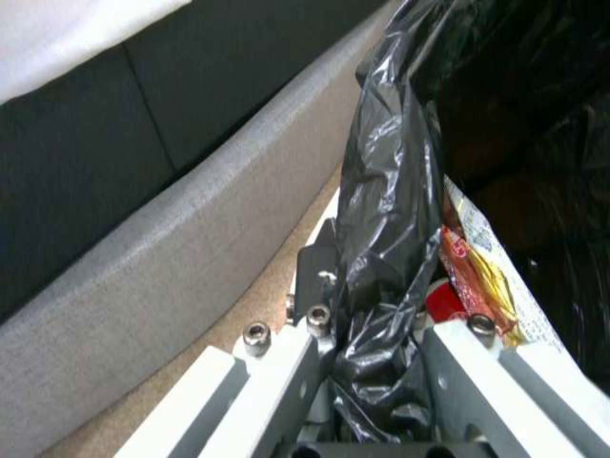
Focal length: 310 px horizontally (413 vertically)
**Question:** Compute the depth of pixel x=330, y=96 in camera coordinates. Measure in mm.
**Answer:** 504 millimetres

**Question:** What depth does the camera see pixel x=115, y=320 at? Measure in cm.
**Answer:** 36 centimetres

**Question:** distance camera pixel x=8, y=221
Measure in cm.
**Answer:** 26 centimetres

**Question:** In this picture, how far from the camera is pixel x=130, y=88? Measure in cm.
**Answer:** 30 centimetres

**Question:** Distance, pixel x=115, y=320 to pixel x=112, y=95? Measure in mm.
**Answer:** 191 millimetres

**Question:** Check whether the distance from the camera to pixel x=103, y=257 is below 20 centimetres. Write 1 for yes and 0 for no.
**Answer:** 0

